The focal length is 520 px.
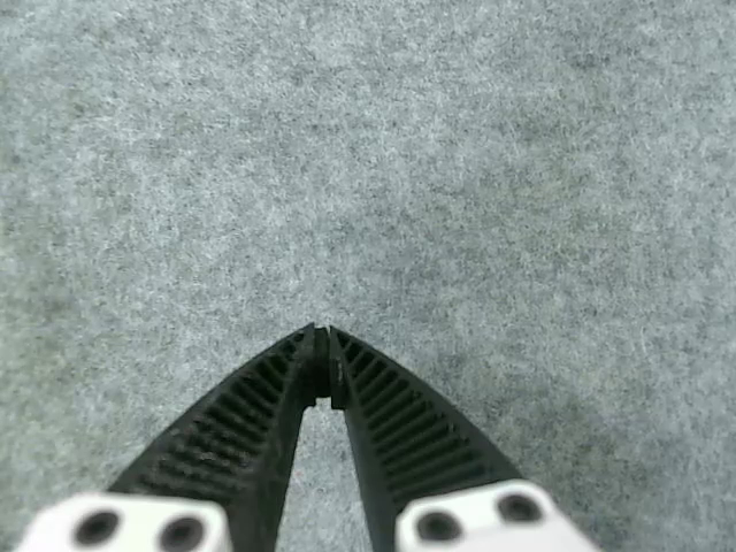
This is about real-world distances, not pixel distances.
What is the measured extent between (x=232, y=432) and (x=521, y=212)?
11.0 centimetres

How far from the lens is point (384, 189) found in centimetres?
16.3

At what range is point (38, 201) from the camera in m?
0.166

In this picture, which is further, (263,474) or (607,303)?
(607,303)

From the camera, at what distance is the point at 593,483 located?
0.513 ft

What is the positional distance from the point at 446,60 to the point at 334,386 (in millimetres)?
109

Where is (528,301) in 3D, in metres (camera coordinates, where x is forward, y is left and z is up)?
(0.160, -0.051, -0.010)

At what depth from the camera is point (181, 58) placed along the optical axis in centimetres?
16.8

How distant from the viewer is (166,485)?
0.272 feet

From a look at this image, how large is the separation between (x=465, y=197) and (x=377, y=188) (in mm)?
27

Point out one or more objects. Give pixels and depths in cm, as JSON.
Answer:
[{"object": "grey felt counter", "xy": [516, 173], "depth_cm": 16.4}]

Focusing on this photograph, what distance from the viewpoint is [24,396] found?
6.33 inches

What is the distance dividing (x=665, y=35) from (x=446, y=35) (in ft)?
0.229

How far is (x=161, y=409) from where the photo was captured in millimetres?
159

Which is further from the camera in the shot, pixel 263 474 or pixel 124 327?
pixel 124 327

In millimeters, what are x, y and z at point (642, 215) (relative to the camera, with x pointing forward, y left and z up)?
(162, -87, 16)

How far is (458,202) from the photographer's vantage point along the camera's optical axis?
163 mm
